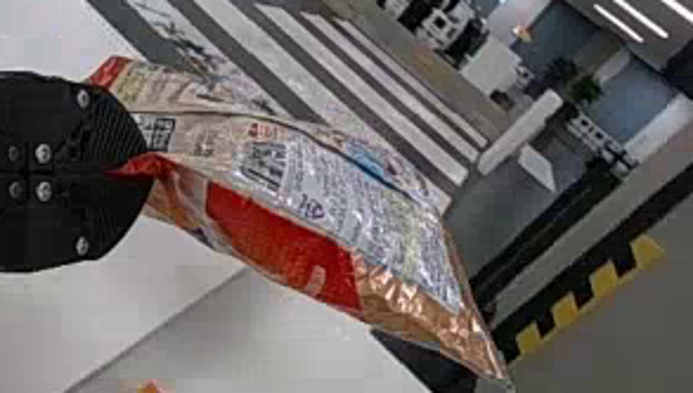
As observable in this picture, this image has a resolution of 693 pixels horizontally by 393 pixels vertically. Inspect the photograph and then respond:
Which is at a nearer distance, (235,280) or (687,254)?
(235,280)

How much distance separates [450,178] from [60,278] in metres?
3.78

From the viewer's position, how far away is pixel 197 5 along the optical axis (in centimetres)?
326.9

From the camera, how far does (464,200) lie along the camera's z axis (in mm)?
3774

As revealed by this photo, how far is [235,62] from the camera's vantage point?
2.93 metres

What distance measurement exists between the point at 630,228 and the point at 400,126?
300.3 centimetres

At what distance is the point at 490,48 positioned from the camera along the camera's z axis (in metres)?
8.36

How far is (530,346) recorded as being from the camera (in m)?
2.15

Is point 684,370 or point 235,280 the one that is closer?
point 235,280

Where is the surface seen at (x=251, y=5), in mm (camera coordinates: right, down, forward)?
(-778, -1561, 4076)

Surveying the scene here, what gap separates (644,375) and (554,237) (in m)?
0.59

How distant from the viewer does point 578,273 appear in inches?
50.63

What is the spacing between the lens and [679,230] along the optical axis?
1.88 metres

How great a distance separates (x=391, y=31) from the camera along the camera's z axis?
24.026 ft

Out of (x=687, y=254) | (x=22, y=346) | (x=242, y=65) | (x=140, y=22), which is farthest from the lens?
(x=242, y=65)

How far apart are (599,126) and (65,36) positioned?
566.97 inches

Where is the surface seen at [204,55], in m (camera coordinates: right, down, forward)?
(-0.780, -0.772, 2.724)

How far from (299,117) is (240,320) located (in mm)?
2568

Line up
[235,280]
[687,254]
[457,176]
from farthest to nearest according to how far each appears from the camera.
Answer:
1. [457,176]
2. [687,254]
3. [235,280]

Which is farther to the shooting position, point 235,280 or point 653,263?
point 653,263

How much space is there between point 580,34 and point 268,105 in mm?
12239

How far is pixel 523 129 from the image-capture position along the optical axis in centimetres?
479.6

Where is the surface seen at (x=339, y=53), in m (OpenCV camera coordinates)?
(-0.074, -1.337, 4.735)
